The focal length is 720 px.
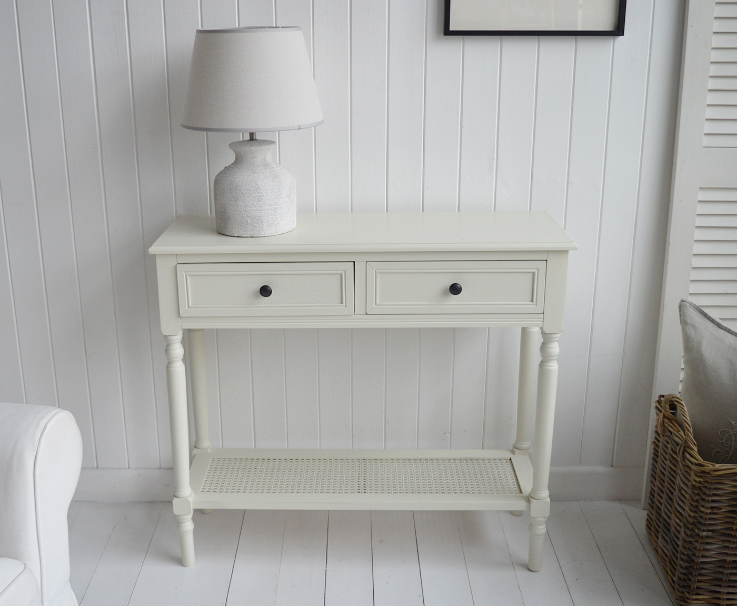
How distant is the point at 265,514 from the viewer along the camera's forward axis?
2127 millimetres

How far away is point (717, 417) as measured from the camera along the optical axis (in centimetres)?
171

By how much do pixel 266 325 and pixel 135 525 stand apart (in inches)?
33.2

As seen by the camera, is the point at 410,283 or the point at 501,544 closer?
the point at 410,283

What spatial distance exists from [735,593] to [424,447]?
881 mm

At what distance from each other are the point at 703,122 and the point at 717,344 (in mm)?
589

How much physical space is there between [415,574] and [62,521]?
0.92 m

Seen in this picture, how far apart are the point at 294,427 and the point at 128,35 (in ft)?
3.85

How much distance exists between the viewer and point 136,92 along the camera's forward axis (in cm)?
188

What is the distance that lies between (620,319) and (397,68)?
0.95m

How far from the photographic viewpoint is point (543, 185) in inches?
77.0

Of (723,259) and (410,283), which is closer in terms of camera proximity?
(410,283)

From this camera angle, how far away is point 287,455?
81.7 inches

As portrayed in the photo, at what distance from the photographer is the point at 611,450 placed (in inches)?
85.9

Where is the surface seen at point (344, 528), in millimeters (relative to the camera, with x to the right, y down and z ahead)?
(-71, 651, 2062)

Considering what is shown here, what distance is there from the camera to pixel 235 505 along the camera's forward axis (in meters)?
1.87

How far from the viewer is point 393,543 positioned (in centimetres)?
200

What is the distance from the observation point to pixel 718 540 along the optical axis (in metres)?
1.67

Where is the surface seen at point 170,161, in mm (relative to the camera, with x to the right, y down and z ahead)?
(-533, -382, 1932)

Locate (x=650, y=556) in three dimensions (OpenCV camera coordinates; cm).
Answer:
(77, 69, 196)
